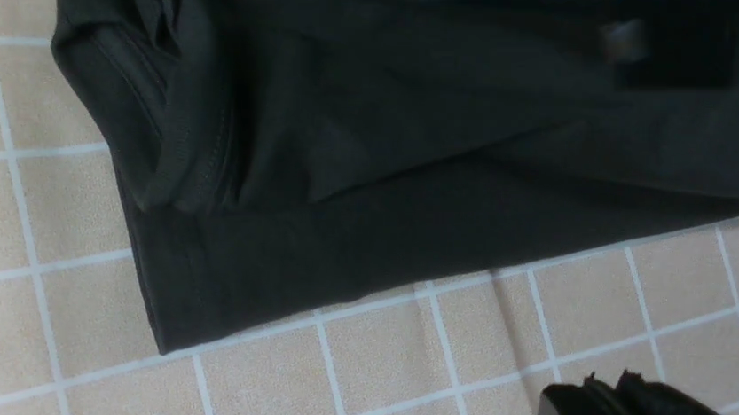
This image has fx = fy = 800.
Q1. What distance separates pixel (41, 365) from the camera?
A. 5.1 in
B. 20.5 in
C. 10.2 in
A1. C

Q2. What distance separates pixel (341, 207) from the camera?
A. 8.1 in
B. 11.9 in
A2. B

Q3. What distance separates pixel (91, 396) from the camera?
A. 10.4 in
B. 3.6 in
C. 6.1 in
A3. A

Q4. What distance separates pixel (529, 403) from the camera?
A. 7.1 in
B. 4.0 in
C. 12.6 in
A4. C

Q5. What distance separates pixel (208, 166) from the camera?
A. 19.8 in
B. 10.7 in
A5. B

